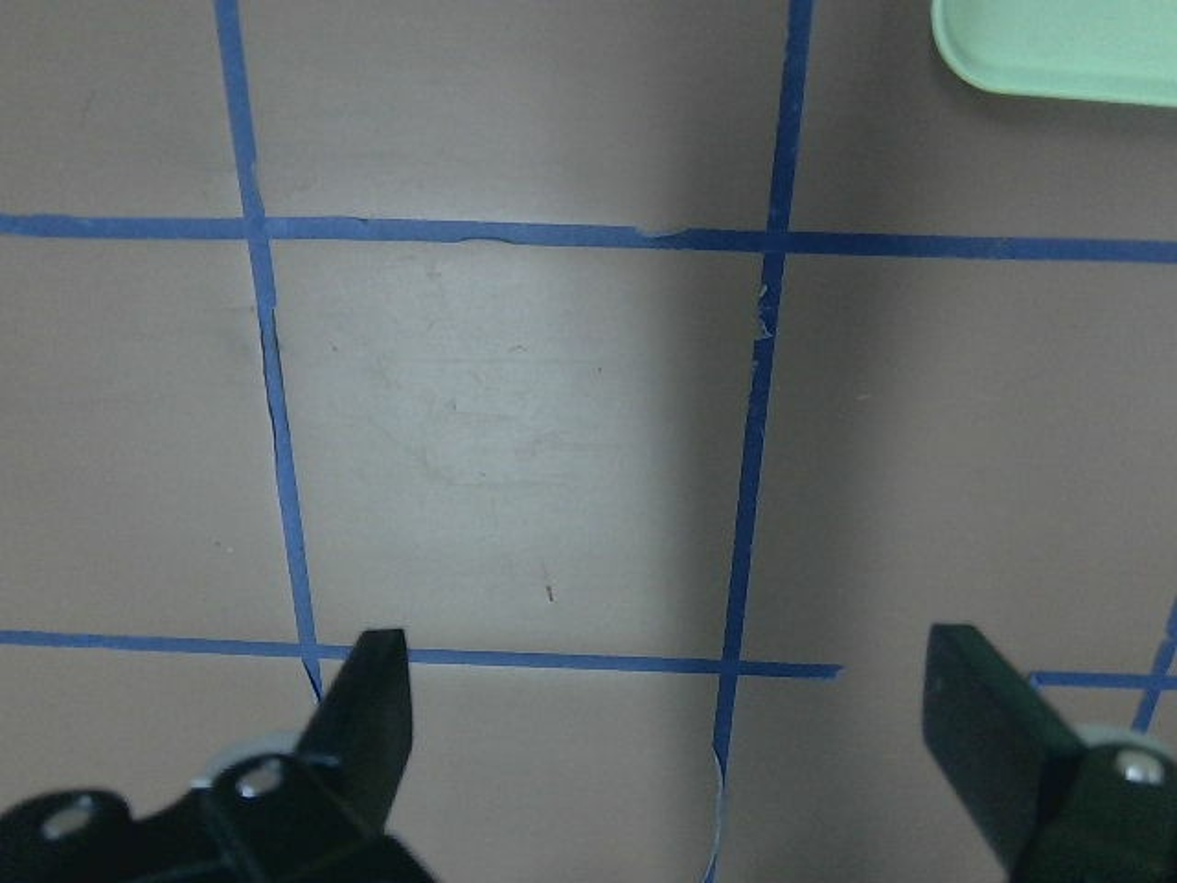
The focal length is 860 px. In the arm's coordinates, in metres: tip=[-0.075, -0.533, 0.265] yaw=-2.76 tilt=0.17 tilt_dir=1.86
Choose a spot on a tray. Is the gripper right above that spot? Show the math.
Tray: at (1058, 48)
Going straight down, the gripper lands at: (647, 315)
Gap right in the image: about 0.172 m
Gap up in the image: about 0.112 m
Image right, in the arm's axes = (cos(yaw), sin(yaw)) = (cos(-2.76), sin(-2.76)) = (-0.928, -0.372)
Image up, in the arm's axes = (-sin(yaw), cos(yaw)) = (0.372, -0.928)
Move = gap right * image right + gap up * image up = 0.172 * (-0.928, -0.372) + 0.112 * (0.372, -0.928) = (-0.118, -0.168) m
Goal = tip + move = (-0.075, -0.533) + (-0.118, -0.168) = (-0.193, -0.701) m
Distance to move = sqrt((-0.118)^2 + (-0.168)^2) = 0.205 m
Lined up (within 0.02 m)? 0.205 >= 0.02, so no
